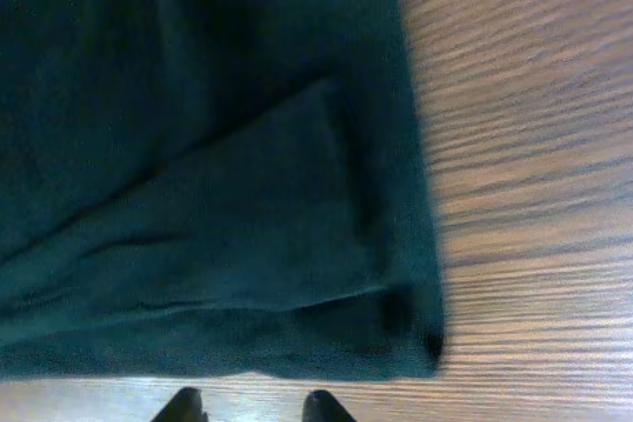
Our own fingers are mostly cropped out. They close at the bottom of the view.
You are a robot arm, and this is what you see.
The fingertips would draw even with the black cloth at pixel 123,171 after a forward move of 98 mm.
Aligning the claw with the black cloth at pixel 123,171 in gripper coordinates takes 51 mm to the left and 26 mm up.
